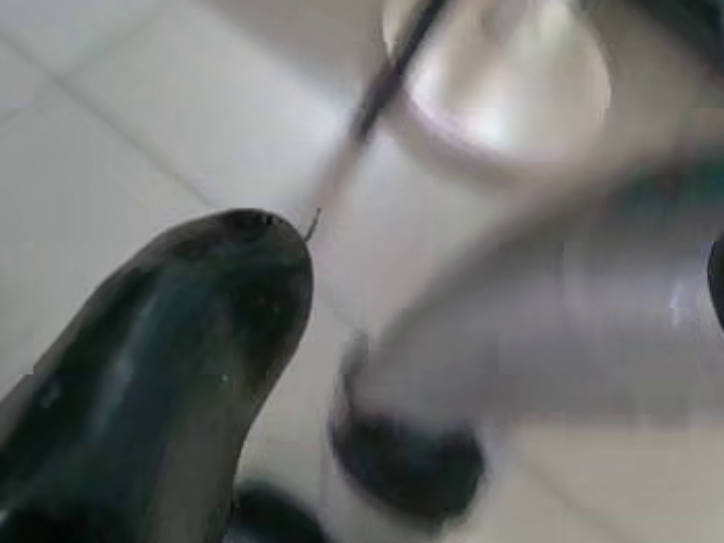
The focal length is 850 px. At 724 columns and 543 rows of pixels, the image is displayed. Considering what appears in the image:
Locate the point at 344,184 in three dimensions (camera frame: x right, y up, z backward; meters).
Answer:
(-0.018, 0.094, -0.902)

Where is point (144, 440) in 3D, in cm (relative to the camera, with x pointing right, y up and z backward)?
(-1.6, -1.2, -6.6)

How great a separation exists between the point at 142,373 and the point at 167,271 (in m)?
0.013

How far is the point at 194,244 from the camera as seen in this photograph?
0.086 meters

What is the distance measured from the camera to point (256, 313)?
90mm

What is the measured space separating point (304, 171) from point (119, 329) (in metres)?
0.835

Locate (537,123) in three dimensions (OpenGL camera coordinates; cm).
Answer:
(21.3, 17.9, -100.0)

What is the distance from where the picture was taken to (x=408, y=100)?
37.94 inches

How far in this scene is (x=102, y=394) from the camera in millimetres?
66

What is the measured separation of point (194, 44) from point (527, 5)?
38.4cm

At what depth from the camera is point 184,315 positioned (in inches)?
3.00

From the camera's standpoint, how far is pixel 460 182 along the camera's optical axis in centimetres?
94.3

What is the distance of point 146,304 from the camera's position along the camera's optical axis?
7.5 cm

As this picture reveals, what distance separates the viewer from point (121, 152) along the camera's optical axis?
871 mm

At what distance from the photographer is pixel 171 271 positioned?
3.14 inches

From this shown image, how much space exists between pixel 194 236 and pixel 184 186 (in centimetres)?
80.1

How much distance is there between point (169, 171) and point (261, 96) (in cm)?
13.5
